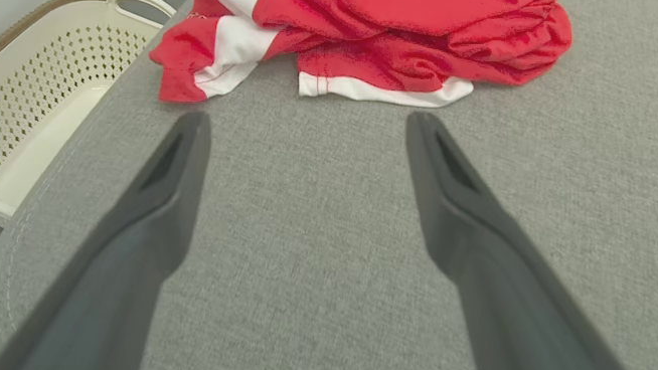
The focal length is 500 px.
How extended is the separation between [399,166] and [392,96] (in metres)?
0.046

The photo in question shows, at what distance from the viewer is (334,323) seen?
0.764 feet

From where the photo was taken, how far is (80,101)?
0.639m

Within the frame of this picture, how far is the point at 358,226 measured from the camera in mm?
253

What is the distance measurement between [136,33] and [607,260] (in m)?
0.594

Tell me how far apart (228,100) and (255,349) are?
0.449 feet

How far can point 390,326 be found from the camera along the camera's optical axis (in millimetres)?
235

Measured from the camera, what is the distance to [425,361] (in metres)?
0.231

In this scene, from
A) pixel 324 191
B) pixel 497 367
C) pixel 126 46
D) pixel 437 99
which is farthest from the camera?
pixel 126 46

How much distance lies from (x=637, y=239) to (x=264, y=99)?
21.2 centimetres

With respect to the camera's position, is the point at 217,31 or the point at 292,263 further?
the point at 217,31

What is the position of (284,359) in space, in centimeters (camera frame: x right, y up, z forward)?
(-2.0, -7.4, 22.5)

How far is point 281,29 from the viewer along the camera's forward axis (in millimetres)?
270

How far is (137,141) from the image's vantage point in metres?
0.269

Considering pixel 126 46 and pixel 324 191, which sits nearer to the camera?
pixel 324 191

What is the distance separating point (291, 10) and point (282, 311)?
158 mm

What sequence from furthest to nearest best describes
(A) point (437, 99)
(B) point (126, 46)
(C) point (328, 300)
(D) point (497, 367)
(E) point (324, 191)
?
(B) point (126, 46), (A) point (437, 99), (E) point (324, 191), (C) point (328, 300), (D) point (497, 367)

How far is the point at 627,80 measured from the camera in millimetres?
327

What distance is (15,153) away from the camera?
1.881 ft

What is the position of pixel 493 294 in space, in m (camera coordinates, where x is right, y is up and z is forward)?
(0.023, -0.015, 0.075)

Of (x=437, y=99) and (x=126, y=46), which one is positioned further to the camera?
(x=126, y=46)

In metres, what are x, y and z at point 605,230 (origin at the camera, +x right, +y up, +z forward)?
(0.141, -0.023, 0.268)

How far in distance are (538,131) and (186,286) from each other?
0.213 meters
